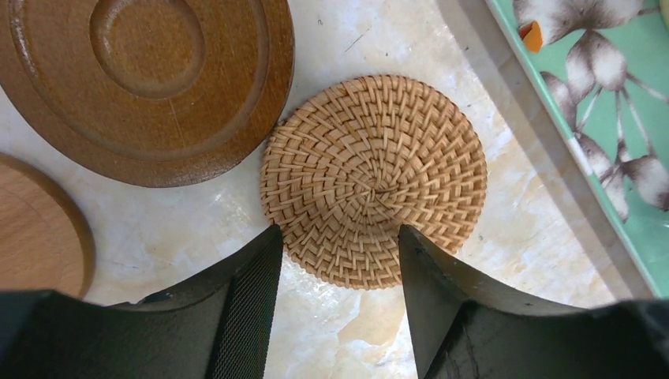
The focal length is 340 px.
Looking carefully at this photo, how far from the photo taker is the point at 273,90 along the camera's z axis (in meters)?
0.132

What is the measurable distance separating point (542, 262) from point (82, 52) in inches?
8.85

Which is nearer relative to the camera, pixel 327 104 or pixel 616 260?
pixel 327 104

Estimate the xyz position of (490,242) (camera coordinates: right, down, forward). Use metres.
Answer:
(0.075, 0.026, 0.169)

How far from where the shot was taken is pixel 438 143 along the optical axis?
14.5cm

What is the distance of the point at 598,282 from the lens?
0.182m

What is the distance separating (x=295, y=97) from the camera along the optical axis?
0.143 meters

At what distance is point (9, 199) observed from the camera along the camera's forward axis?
0.139m

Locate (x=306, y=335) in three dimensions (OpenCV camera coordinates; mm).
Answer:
(-18, 76, 177)

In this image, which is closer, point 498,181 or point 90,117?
point 90,117

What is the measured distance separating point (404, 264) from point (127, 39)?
0.136 meters

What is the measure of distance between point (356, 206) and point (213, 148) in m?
0.065

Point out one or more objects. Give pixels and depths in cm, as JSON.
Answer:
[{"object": "tray", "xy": [623, 103], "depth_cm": 15.0}, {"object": "woven coaster", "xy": [374, 157], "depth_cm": 14.5}]

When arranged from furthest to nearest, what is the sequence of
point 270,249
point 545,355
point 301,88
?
point 301,88 > point 270,249 > point 545,355

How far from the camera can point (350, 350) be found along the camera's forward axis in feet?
0.597

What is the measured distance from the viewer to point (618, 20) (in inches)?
5.49

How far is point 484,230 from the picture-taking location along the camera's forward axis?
167mm

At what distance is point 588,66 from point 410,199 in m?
0.094
